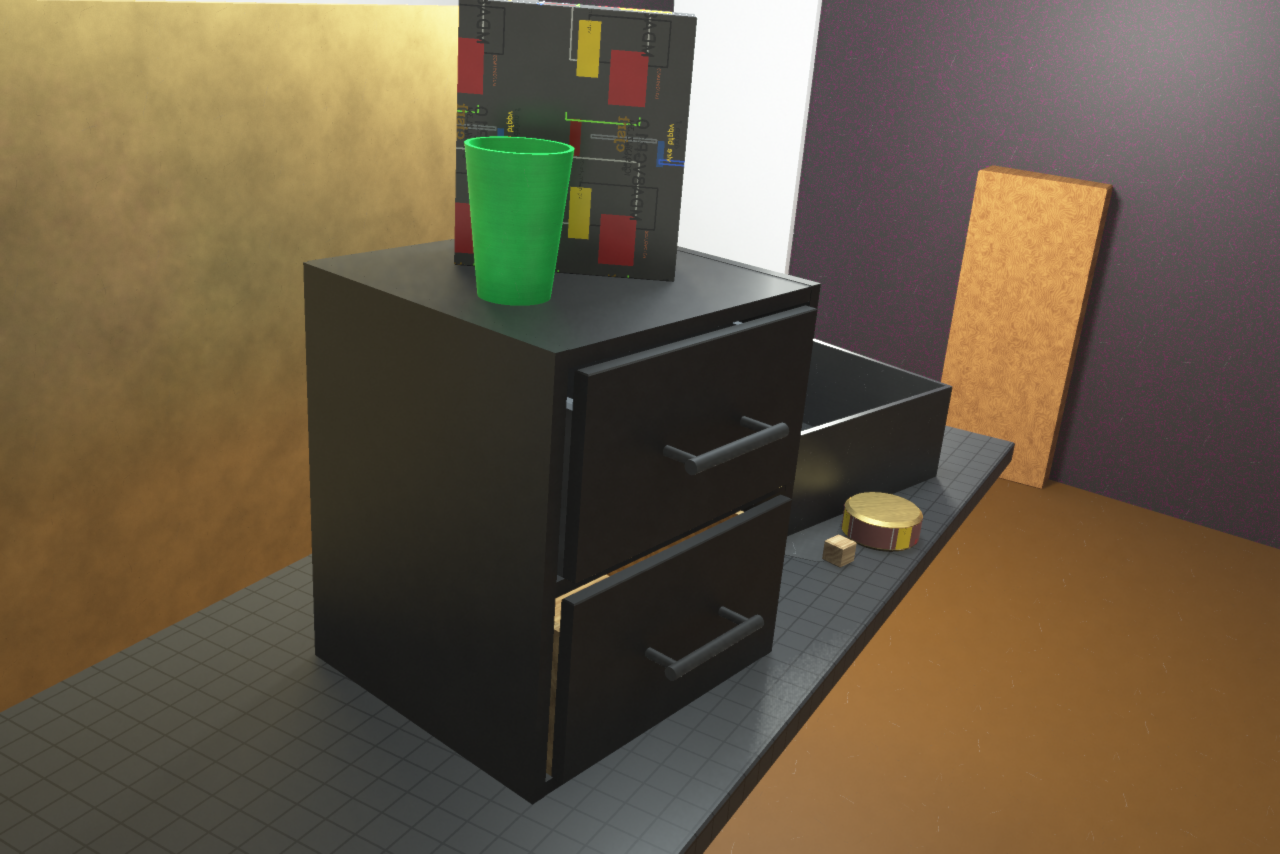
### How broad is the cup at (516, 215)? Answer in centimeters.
Around 6.2 cm across.

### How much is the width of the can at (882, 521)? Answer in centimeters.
Maybe 8.2 cm.

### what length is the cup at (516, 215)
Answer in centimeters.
It's about 12.3 cm long.

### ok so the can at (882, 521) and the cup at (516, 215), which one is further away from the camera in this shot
The more distant is the can.

